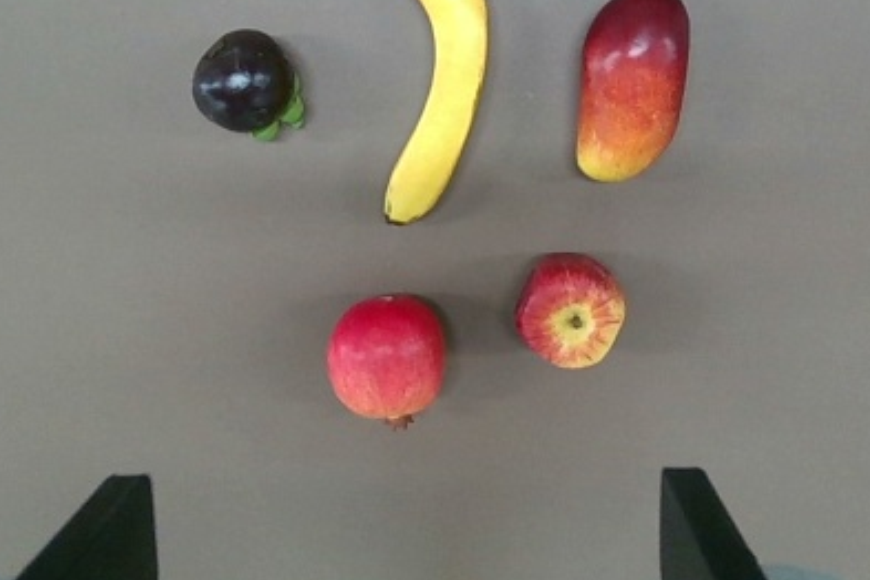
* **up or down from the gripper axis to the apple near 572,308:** down
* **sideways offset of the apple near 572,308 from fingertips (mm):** 74 to the right
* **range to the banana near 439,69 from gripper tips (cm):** 39
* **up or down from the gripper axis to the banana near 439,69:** up
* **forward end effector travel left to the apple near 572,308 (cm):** 36
